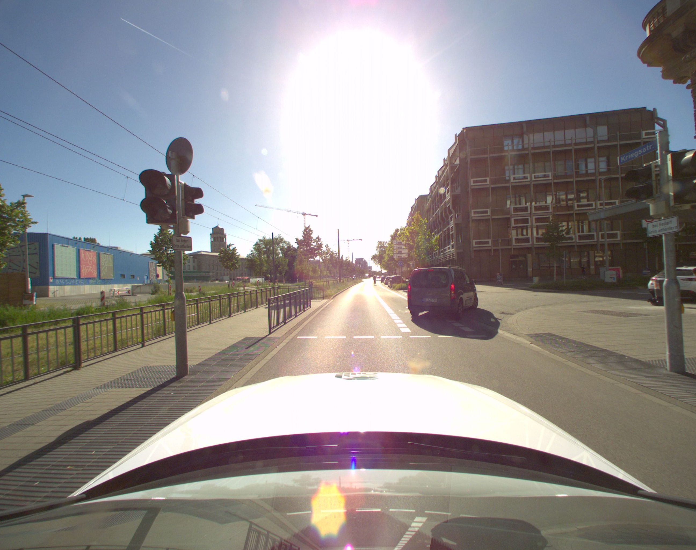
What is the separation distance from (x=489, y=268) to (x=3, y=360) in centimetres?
3931

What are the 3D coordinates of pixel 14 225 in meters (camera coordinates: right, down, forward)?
(-13.92, -1.96, 10.72)

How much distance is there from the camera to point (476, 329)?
718cm

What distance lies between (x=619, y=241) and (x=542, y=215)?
30.5 feet

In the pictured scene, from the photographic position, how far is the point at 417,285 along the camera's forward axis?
9.12 meters

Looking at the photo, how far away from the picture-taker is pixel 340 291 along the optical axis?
957 inches

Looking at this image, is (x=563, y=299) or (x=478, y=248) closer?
(x=563, y=299)

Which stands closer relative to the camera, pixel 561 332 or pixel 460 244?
pixel 561 332

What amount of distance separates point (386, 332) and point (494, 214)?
3471 centimetres

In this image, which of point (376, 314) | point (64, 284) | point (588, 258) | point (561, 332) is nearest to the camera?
point (561, 332)

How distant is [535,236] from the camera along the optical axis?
33320 mm

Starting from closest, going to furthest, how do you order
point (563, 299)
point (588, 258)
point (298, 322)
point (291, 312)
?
point (298, 322), point (291, 312), point (563, 299), point (588, 258)

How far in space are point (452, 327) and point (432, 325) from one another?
1.85 ft

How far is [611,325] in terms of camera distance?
22.0 feet

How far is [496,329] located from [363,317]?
4202mm

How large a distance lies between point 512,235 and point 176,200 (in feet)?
124

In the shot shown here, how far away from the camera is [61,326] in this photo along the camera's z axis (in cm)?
449

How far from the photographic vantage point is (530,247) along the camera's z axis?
113ft

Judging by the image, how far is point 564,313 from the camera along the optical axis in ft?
29.5

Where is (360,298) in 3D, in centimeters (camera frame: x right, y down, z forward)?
(51, 164, 1708)

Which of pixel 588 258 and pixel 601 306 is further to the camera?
pixel 588 258

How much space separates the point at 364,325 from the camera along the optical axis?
26.0 ft

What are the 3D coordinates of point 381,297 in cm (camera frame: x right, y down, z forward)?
(191, 162, 1744)
